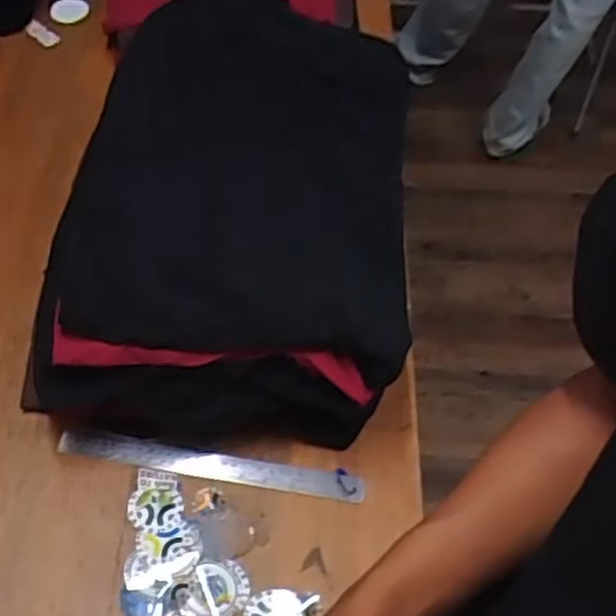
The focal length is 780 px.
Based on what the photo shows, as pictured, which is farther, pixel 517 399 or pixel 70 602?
pixel 517 399

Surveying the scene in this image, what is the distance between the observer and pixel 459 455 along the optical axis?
1696mm

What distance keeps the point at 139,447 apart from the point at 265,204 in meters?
0.316

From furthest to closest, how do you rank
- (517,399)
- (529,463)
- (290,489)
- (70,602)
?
(517,399), (290,489), (70,602), (529,463)

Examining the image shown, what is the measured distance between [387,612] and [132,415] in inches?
16.70

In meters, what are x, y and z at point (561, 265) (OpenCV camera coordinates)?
(0.613, -0.088, 2.053)

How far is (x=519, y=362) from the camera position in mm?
1859

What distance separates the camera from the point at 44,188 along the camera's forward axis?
1.026 m

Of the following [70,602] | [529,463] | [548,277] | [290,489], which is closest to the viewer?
[529,463]

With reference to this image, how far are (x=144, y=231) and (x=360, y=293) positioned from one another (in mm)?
244

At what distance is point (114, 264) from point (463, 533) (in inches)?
19.40

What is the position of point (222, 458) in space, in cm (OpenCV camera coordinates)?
(-9.0, 16.2, 80.4)

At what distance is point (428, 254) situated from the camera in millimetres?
2075

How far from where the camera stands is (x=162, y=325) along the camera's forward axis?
0.727m

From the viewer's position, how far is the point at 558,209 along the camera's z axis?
2.193 metres

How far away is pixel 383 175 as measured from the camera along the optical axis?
0.963 meters

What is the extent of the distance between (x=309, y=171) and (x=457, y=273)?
113.9 cm

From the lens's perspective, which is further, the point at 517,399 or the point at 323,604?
the point at 517,399

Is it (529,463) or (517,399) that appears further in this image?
(517,399)

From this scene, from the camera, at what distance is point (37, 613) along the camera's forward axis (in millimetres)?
689

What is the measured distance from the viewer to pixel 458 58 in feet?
7.942

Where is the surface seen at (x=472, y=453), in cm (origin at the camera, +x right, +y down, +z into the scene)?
(34.9, 32.2, 170.3)
